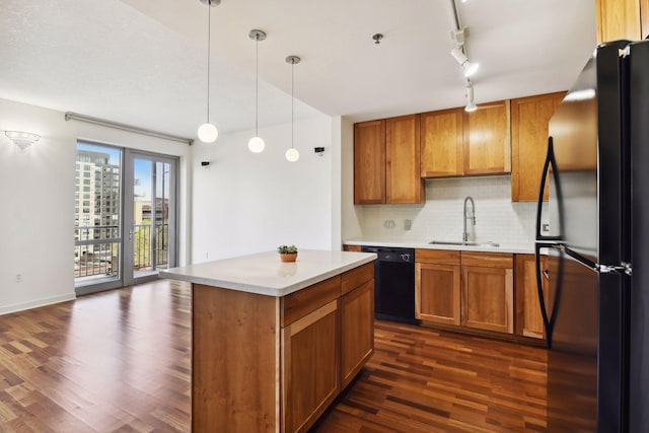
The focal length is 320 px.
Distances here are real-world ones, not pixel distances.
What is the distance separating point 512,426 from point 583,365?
46.8 inches

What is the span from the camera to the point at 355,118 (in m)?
4.11

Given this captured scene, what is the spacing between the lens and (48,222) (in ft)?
14.6

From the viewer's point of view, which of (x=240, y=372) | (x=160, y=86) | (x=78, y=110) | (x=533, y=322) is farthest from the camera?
(x=78, y=110)

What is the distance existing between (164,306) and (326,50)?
3.80 metres

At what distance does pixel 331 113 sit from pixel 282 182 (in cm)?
155

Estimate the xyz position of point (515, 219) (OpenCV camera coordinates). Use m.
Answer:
(2.21, 0.04, 3.69)

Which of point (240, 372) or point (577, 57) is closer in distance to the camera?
point (240, 372)

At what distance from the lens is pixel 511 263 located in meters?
3.14

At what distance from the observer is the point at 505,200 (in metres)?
3.74

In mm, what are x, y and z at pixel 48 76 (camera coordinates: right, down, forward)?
(-2920, -1479, 3375)

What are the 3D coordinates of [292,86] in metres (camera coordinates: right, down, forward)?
(-0.31, -1.25, 3.07)

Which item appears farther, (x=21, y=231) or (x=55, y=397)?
(x=21, y=231)

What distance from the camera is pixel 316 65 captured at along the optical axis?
2.65 metres

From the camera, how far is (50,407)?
2.09m

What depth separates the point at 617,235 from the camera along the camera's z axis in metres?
0.86

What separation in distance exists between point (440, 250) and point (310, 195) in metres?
2.07

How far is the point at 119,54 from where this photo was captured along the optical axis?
2.89 metres

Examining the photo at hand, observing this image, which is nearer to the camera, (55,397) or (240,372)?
(240,372)

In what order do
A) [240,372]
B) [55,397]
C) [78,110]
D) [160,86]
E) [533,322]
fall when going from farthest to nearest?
[78,110]
[160,86]
[533,322]
[55,397]
[240,372]

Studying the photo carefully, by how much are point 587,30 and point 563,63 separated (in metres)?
0.51

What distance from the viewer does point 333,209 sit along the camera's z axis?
4070mm

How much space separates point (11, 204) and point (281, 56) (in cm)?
419
